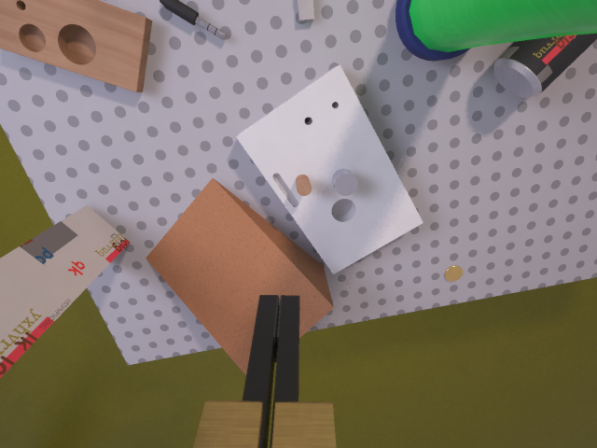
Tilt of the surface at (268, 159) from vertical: 90 deg
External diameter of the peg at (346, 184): 2.4 centimetres
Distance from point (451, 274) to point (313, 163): 24.9 centimetres
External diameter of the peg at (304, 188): 1.5 centimetres
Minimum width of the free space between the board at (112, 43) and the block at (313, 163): 10.3 centimetres
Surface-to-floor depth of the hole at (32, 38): 0.8 centimetres
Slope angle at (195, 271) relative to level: 26 deg
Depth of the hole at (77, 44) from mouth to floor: 1.4 centimetres
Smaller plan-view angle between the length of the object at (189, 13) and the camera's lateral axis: 29 deg
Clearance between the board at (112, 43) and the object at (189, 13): 1.8 centimetres
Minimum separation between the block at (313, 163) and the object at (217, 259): 0.9 centimetres
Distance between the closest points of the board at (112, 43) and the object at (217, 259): 10.8 centimetres
